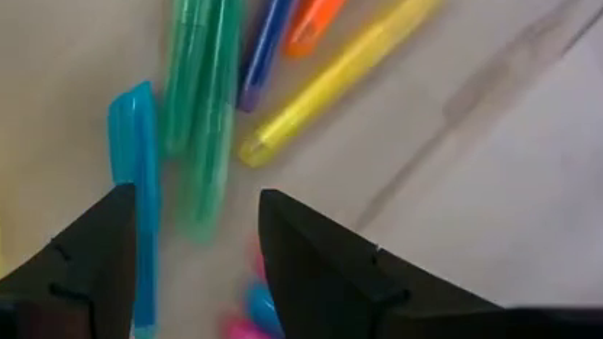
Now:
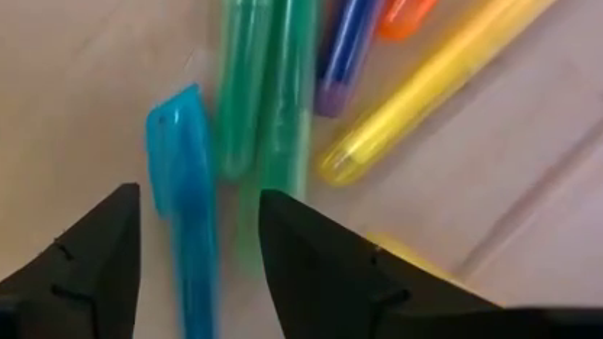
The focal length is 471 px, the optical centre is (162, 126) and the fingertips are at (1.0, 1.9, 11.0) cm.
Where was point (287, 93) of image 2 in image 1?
[217, 90]
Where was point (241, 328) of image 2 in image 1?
[181, 279]
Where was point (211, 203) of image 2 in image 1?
[155, 172]
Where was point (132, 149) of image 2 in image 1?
[98, 127]
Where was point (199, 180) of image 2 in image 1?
[147, 154]
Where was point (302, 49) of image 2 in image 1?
[228, 59]
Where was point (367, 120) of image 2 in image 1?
[275, 117]
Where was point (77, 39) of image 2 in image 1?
[63, 40]
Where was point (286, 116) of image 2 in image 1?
[216, 108]
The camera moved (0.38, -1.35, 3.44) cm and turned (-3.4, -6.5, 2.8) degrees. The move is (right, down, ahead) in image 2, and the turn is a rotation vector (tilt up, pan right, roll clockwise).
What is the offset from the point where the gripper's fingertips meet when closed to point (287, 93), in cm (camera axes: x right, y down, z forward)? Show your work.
Match in image 1: (217, 90)
Lens distortion: small
Corrected for the turn = (217, 90) rotated by (3.4, 6.5, -2.8) degrees = (270, 57)
Parallax in y = 57 - 93 = -36 px
Pixels from centre = 57 - 126 = -69 px
Depth = (focal length × move down - pixels from centre × move ahead) / parallax = (471 × (-1.35) - (-69) × 3.44) / (-36) = (-635.85 - (-237.36)) / (-36) = -398.49 / (-36) = 11.1 cm
Right of the camera = (x - centre x) × depth / focal length = (287 - 162) × 11.1 / 471 = 2.9 cm
Down from the camera = (y - centre y) × depth / focal length = (93 - 126) × 11.1 / 471 = -0.8 cm
From the fingertips = (right, down, depth) - fingertips = (2.9, -0.8, 11.1) - (1.0, 1.9, 11.0) = (1.9, -2.7, 0.1) cm
Would the fingertips close on that exact spot? no
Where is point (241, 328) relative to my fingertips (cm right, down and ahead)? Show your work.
Match in image 1: (181, 279)
Lens distortion: small
Corrected for the turn = (181, 279) rotated by (3.4, 6.5, -2.8) degrees = (241, 248)
Parallax in y = 248 - 328 = -80 px
Pixels from centre = 248 - 126 = 122 px
Depth = (focal length × move down - pixels from centre × move ahead) / parallax = (471 × (-1.35) - 122 × 3.44) / (-80) = (-635.85 - 419.68) / (-80) = -1055.53 / (-80) = 13.2 cm
Right of the camera = (x - centre x) × depth / focal length = (241 - 162) × 13.2 / 471 = 2.2 cm
Down from the camera = (y - centre y) × depth / focal length = (328 - 126) × 13.2 / 471 = 5.7 cm
From the fingertips = (right, down, depth) - fingertips = (2.2, 5.7, 13.2) - (1.0, 1.9, 11.0) = (1.2, 3.8, 2.2) cm
Would the fingertips close on that exact spot? no
